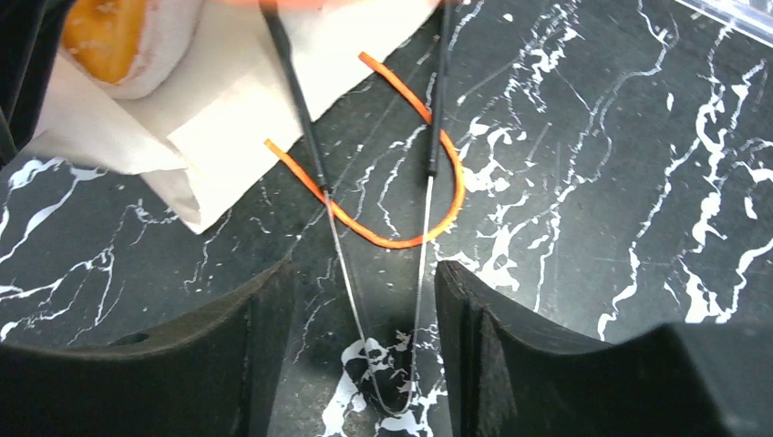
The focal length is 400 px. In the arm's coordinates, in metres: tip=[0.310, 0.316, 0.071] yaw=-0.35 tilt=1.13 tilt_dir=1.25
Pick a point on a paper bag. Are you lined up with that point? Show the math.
Paper bag: at (180, 137)
Spot straight below the gripper: (375, 283)
Gap right in the image ≈ -0.109 m
Gap up in the image ≈ 0.083 m
Image right, in the arm's axes = (cos(yaw), sin(yaw)) = (cos(-0.35), sin(-0.35)) = (0.939, -0.343)
Image up, in the arm's axes = (-sin(yaw), cos(yaw)) = (0.343, 0.939)
Move = gap right × image right + gap up × image up = -0.109 × (0.939, -0.343) + 0.083 × (0.343, 0.939) = (-0.074, 0.115) m
Target = tip + move = (0.310, 0.316) + (-0.074, 0.115) = (0.236, 0.431) m
Length of the move = √((-0.074)² + 0.115²) = 0.137 m
Lined up (within 0.02 m)? 0.137 ≥ 0.02, so no
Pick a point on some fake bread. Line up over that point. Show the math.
Fake bread: at (127, 36)
Spot straight below the gripper: (375, 283)
Gap right in the image ≈ -0.121 m
Gap up in the image ≈ 0.120 m
Image right, in the arm's axes = (cos(yaw), sin(yaw)) = (cos(-0.35), sin(-0.35)) = (0.939, -0.343)
Image up, in the arm's axes = (-sin(yaw), cos(yaw)) = (0.343, 0.939)
Move = gap right × image right + gap up × image up = -0.121 × (0.939, -0.343) + 0.120 × (0.343, 0.939) = (-0.072, 0.154) m
Target = tip + move = (0.310, 0.316) + (-0.072, 0.154) = (0.238, 0.470) m
Length of the move = √((-0.072)² + 0.154²) = 0.170 m
Lined up before the move (within 0.02 m)? 0.170 ≥ 0.02, so no
